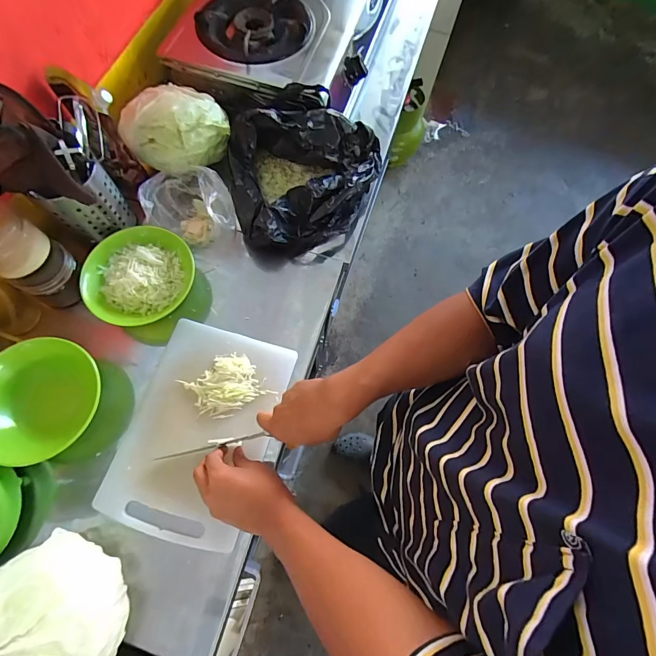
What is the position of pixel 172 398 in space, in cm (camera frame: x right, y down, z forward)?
(-24.0, 10.9, 55.9)

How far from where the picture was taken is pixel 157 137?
0.601 m

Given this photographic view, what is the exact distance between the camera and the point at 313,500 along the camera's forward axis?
1.230 metres

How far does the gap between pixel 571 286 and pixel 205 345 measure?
49.8 centimetres

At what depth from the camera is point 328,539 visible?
0.376 metres

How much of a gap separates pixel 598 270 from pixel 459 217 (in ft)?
4.894

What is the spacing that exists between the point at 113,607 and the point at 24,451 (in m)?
0.231

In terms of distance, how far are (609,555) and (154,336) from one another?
63.9 cm

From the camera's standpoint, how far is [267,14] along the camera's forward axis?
2.269ft

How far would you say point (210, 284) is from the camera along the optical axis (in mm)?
635

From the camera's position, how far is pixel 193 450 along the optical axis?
0.534 metres

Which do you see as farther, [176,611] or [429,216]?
[429,216]

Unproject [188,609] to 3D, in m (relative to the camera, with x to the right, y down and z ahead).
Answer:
(-0.188, 0.380, 0.490)

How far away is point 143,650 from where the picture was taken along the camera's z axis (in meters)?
0.464

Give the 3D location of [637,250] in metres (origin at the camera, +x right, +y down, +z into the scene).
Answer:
(0.201, -0.050, 0.235)

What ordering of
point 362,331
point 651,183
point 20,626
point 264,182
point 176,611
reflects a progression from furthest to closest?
point 362,331 → point 264,182 → point 176,611 → point 20,626 → point 651,183

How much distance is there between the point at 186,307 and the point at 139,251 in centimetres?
11.3

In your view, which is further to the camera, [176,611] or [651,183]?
[176,611]

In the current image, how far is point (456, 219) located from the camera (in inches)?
63.99

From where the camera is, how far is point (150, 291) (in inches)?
22.91

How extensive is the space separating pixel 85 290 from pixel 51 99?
306 millimetres

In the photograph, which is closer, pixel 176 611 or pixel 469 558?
pixel 469 558

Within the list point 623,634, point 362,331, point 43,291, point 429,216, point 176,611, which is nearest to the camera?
point 623,634
